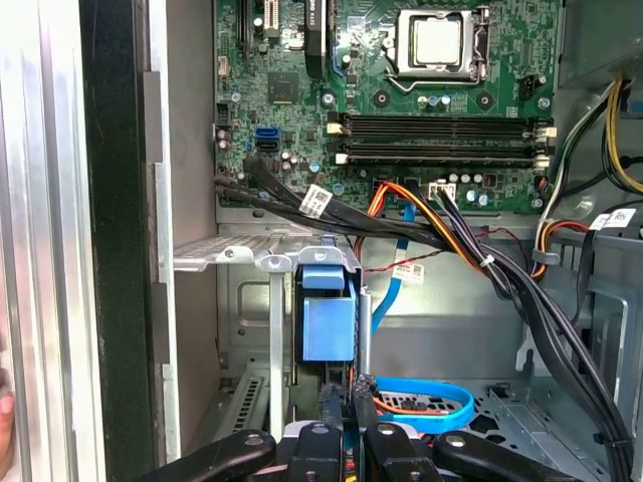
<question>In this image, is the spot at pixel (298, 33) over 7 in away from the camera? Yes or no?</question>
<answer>yes</answer>
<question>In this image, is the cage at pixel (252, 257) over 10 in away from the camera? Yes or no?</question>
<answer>no</answer>
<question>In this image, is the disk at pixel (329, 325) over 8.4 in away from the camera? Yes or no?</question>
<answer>no</answer>
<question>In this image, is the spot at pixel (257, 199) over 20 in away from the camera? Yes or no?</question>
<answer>no</answer>
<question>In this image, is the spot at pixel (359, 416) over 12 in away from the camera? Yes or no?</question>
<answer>no</answer>
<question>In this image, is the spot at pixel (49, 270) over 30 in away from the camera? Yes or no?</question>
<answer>no</answer>
